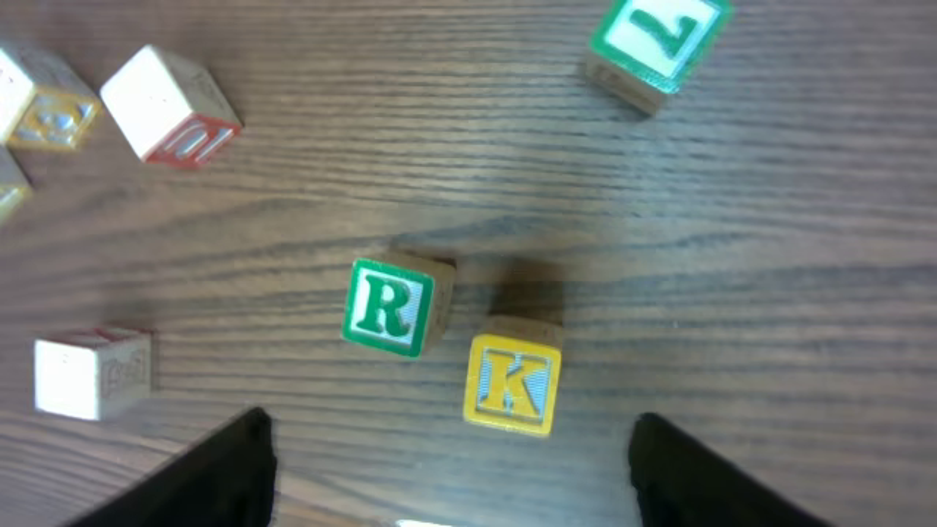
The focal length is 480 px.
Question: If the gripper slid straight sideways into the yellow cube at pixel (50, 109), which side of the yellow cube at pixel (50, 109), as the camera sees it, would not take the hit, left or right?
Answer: left

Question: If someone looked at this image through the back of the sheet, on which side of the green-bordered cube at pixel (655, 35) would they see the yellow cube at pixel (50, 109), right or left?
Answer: right

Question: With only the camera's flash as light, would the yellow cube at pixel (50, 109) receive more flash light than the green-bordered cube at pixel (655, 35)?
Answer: no

